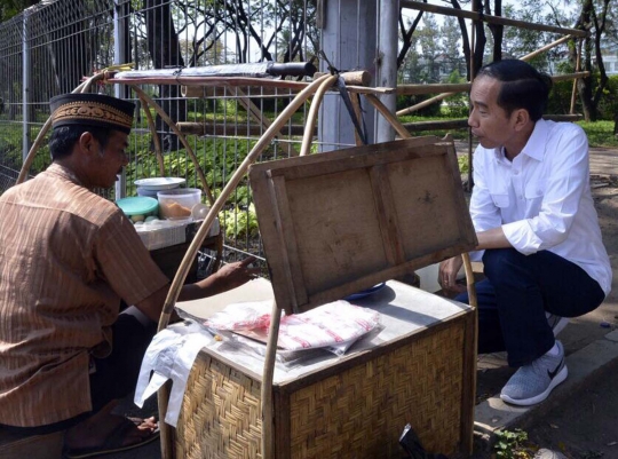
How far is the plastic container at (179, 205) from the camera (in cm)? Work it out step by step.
Opposite edges: (158, 201), (201, 201)
Physical span ≈ 23.6 cm
Apparent span = 201 - 158 = 43 px
Focal length ≈ 670 px
Distance from the camera = focal length · physical span / apparent span = 670 · 23.6 / 43 = 367.7 cm
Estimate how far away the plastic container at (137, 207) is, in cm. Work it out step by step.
Opposite edges: (120, 209), (158, 201)
Physical span ≈ 20.2 cm
Apparent span = √((158 - 120)² + (209 - 201)²) = 39 px
Distance from the camera = focal length · physical span / apparent span = 670 · 20.2 / 39 = 347.0 cm
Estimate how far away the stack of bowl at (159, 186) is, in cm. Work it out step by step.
Opposite edges: (136, 189), (185, 184)
Physical span ≈ 28.2 cm
Apparent span = √((185 - 136)² + (189 - 184)²) = 49 px
Distance from the camera = focal length · physical span / apparent span = 670 · 28.2 / 49 = 385.6 cm
